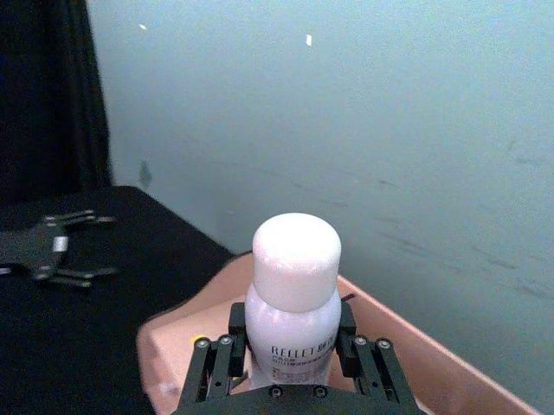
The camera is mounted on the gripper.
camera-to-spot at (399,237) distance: 384 mm
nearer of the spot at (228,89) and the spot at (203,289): the spot at (203,289)
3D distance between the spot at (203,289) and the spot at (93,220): 171 mm
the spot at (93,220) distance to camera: 412 mm
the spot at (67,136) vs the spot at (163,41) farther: the spot at (67,136)
